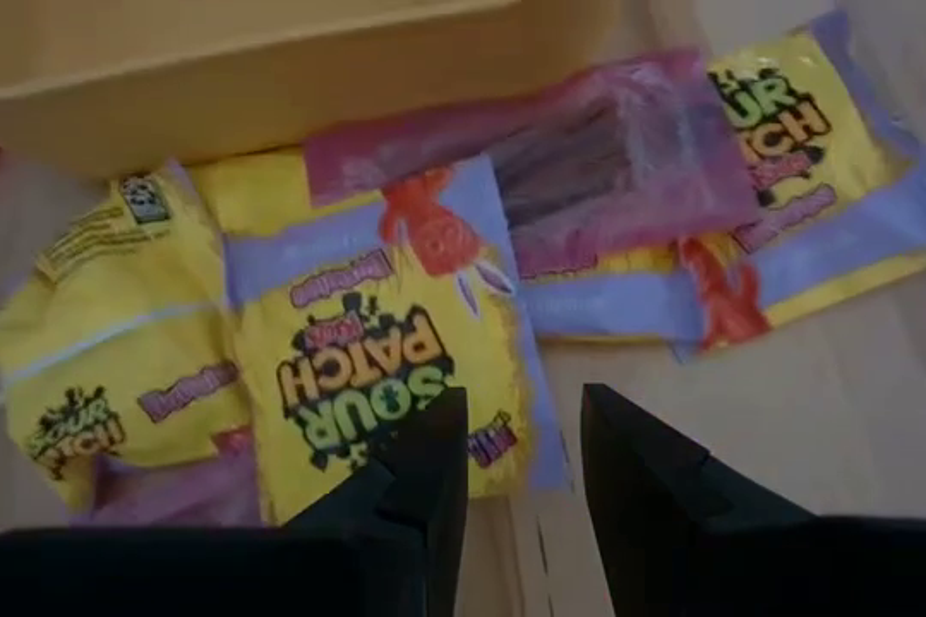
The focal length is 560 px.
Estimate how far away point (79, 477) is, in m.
0.132
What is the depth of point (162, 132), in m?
0.143
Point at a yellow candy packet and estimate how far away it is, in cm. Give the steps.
Location: (107, 331)
Endpoints: (69, 228), (169, 463)
Apparent size = √((169 − 69)² + (463 − 228)²) = 255 px
Real size ≈ 6.5 cm
Distance = focal length × real size ÷ apparent size = 560 × 6.5 ÷ 255 = 14.3 cm
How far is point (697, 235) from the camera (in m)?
0.144
